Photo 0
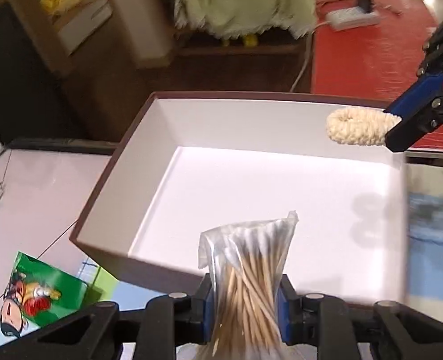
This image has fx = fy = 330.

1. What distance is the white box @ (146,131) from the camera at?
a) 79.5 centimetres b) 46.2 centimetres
b
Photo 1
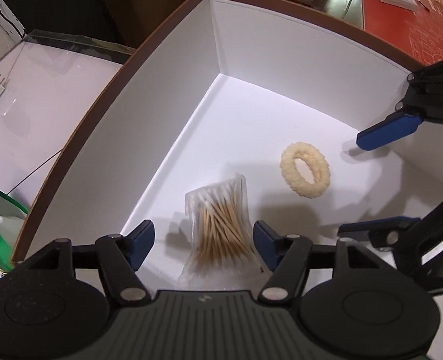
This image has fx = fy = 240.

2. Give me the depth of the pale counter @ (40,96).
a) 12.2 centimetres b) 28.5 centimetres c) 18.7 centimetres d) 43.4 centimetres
b
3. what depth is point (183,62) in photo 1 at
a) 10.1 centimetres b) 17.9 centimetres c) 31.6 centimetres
b
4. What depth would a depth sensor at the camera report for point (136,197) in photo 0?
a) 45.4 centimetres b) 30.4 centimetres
a
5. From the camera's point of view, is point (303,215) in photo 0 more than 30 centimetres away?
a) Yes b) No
a
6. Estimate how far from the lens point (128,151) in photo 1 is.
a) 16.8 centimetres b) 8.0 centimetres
a
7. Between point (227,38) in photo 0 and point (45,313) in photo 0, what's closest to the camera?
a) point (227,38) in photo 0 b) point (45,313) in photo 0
b
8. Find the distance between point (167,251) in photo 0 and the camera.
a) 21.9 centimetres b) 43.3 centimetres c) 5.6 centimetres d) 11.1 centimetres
b
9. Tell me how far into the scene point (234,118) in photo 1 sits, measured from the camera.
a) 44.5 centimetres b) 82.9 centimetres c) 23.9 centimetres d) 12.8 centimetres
c
